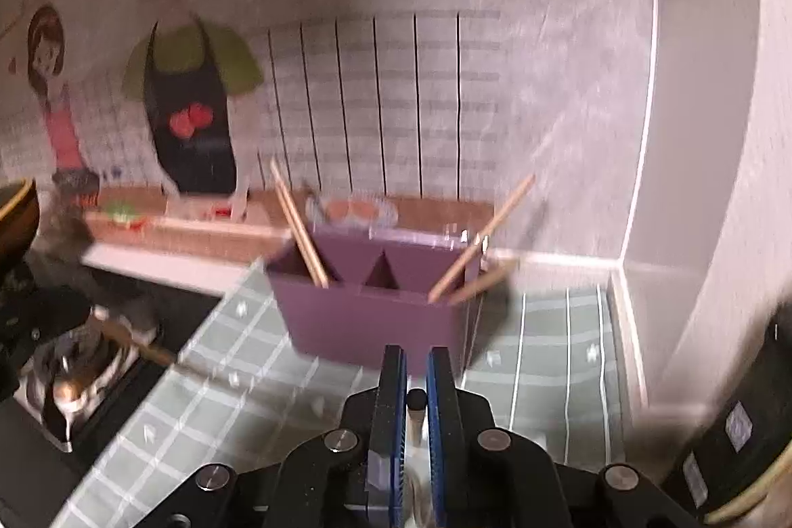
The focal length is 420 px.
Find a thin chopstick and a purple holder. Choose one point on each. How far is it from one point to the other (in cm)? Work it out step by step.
Thin chopstick: at (453, 271), depth ≈ 37.3 cm
Purple holder: at (374, 302), depth ≈ 33.9 cm
Gap across the image ≈ 7.1 cm
Depth gap = 37.3 − 33.9 = 3.4 cm
Distance = √(gap across the image² + depth gap²) = √(7.1² + 3.4²) = 7.9 cm
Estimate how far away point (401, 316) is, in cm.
34.1
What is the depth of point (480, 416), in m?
0.090
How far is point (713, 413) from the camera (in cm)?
24.9
